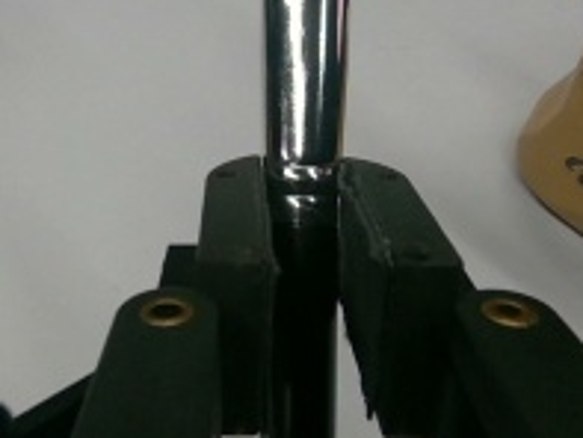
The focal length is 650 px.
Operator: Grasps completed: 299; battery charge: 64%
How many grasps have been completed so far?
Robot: 299 grasps have been completed.
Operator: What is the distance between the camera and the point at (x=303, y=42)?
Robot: 8.5 cm
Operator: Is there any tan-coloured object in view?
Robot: Yes, part of a rounded tan object is visible at the right edge.
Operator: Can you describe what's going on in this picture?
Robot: A dark two-jawed gripper is positioned around a slim rod that is shiny silver at the top and dark lower down. The background is a plain pale grey surface, and part of a rounded tan object shows at the right edge.
